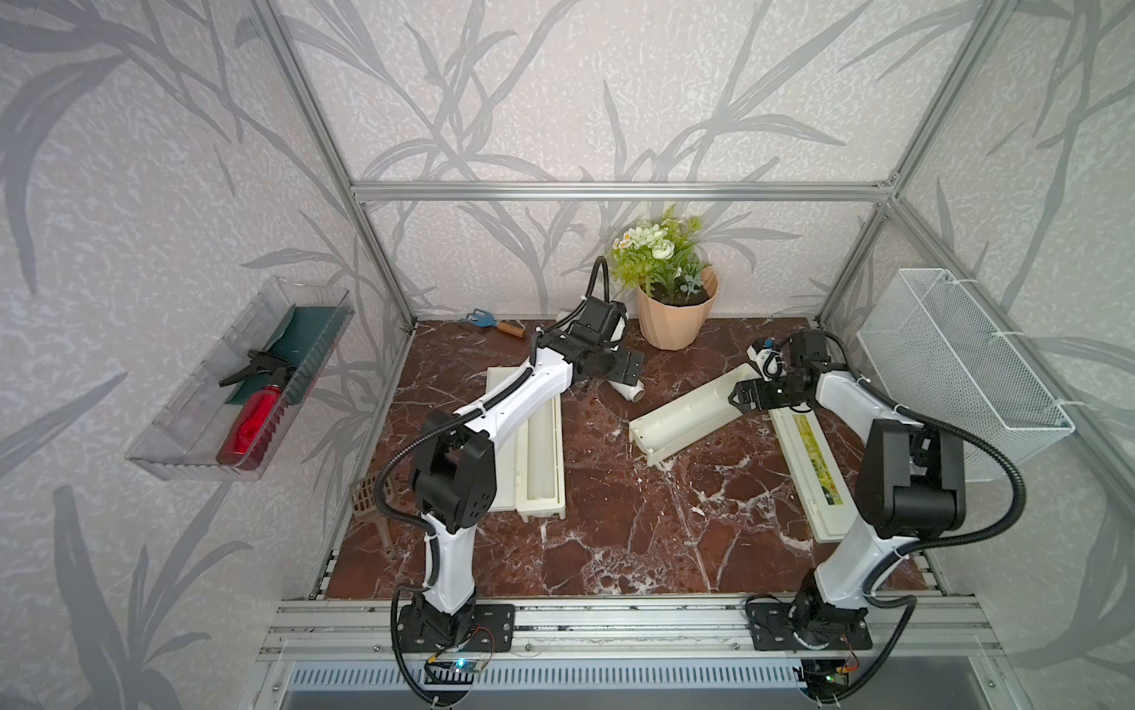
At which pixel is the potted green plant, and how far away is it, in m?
(658, 258), 0.941 m
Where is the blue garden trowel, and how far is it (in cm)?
(477, 318), 123.8 cm
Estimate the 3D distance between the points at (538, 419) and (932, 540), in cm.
68.0
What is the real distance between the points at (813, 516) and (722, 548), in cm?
19.4
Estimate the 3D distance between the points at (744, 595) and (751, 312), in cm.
75.9
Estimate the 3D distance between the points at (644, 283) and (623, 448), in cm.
38.2
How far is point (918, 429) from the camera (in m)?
0.526
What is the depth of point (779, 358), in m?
0.872
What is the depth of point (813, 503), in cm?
87.0
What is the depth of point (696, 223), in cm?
100.3
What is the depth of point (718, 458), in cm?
96.4
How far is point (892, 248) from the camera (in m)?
0.997
